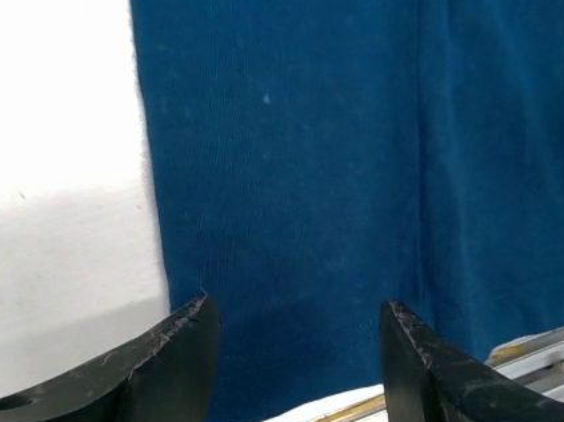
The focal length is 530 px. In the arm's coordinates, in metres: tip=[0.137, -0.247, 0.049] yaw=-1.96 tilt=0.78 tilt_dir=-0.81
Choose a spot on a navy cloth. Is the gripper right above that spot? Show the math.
Navy cloth: at (407, 115)
Spot straight below the gripper: (264, 284)
Error right in the picture ~ 0.051 m
Error up in the picture ~ 0.058 m
Picture right, in the arm's axes = (cos(yaw), sin(yaw)) = (cos(-1.96), sin(-1.96)) = (-0.379, -0.925)
Picture up, in the arm's axes = (-sin(yaw), cos(yaw)) = (0.925, -0.379)
Move = error right * picture right + error up * picture up = 0.051 * (-0.379, -0.925) + 0.058 * (0.925, -0.379) = (0.034, -0.069) m
Target = tip + move = (0.137, -0.247) + (0.034, -0.069) = (0.171, -0.316) m
Length of the move = sqrt(0.034**2 + (-0.069)**2) = 0.077 m
Lined up (within 0.02 m)? 0.077 >= 0.02, so no
